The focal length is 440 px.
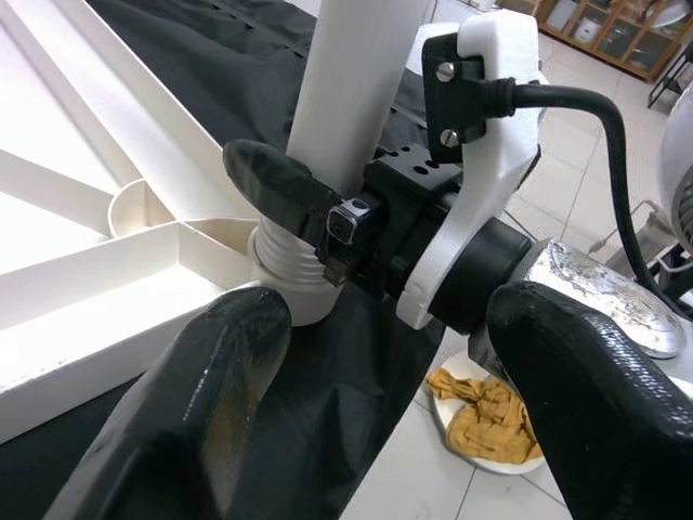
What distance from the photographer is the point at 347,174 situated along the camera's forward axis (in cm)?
19.5

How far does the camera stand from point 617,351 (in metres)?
0.067

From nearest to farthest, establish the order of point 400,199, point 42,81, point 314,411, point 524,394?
point 524,394, point 400,199, point 314,411, point 42,81

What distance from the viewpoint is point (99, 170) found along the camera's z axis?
28.2 cm

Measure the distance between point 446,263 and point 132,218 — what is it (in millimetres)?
186

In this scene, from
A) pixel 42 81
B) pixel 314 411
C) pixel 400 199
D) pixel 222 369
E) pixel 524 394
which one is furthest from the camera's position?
pixel 42 81

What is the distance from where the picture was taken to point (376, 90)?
172 mm

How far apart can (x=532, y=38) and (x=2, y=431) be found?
0.240m

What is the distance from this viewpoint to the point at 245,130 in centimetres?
37.4

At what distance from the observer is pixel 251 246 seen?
0.776 feet

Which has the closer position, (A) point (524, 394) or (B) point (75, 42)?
(A) point (524, 394)

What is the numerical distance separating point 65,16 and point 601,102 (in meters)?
0.427

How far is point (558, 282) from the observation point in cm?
14.7

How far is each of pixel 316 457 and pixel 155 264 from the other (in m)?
0.132

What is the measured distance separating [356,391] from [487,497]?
31.97 inches

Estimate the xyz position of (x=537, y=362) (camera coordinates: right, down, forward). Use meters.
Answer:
(0.034, 0.019, 0.081)

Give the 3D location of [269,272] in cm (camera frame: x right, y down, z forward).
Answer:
(-4.3, 0.7, 23.1)

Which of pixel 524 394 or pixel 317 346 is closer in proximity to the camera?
pixel 524 394

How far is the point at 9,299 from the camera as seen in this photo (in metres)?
0.191

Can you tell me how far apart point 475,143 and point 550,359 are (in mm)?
90

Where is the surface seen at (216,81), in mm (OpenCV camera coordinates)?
(-127, -168, 415)

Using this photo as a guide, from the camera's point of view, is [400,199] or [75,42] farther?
[75,42]

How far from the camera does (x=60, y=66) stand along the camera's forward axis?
30.4cm
